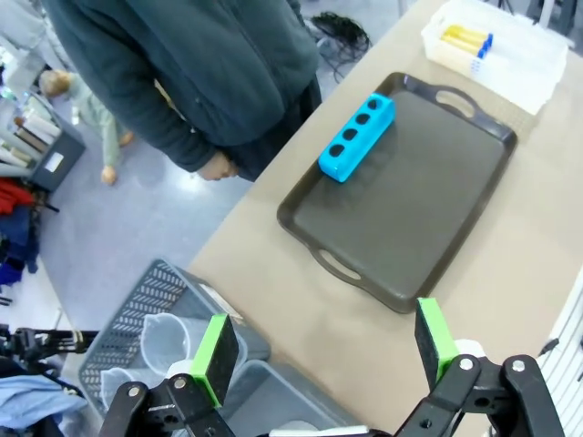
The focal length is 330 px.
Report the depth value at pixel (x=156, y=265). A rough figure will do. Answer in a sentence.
Pixel (x=156, y=265) appears at a camera distance of 49 cm.
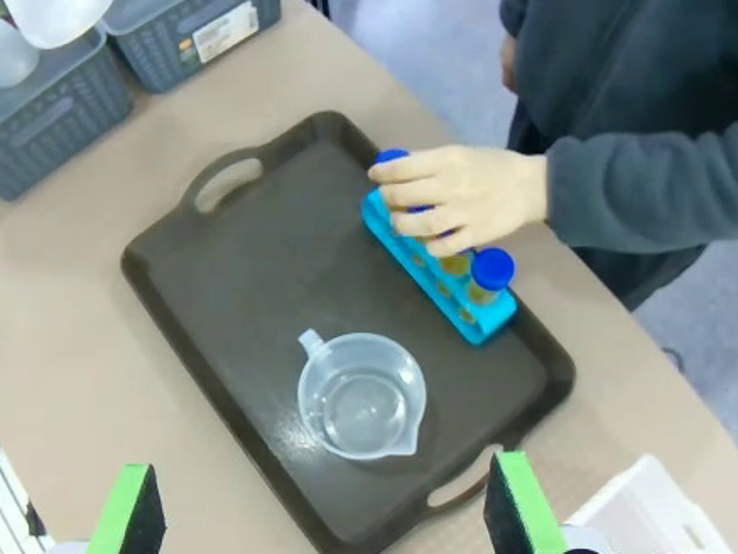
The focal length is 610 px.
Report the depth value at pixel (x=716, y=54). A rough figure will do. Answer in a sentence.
Pixel (x=716, y=54) appears at a camera distance of 43 cm.
